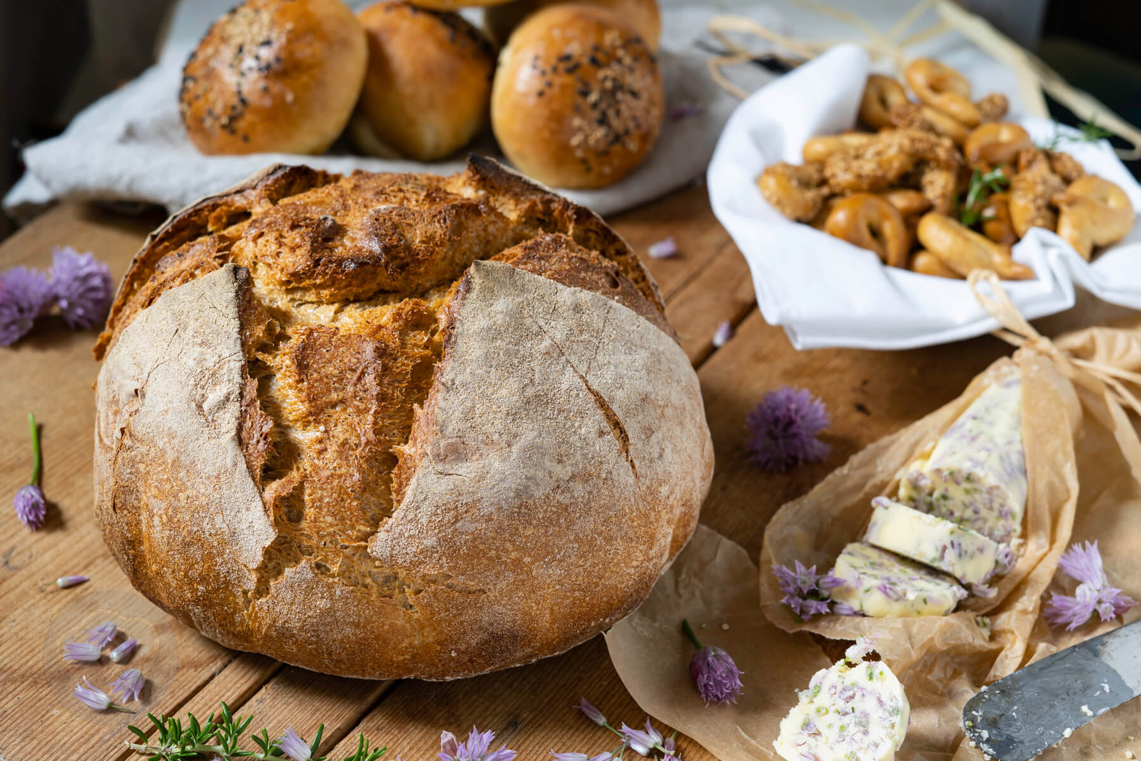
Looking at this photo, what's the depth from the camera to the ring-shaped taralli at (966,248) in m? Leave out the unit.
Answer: 0.698
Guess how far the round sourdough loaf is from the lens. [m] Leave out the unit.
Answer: 0.551
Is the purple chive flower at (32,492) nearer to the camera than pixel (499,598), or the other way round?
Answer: pixel (499,598)
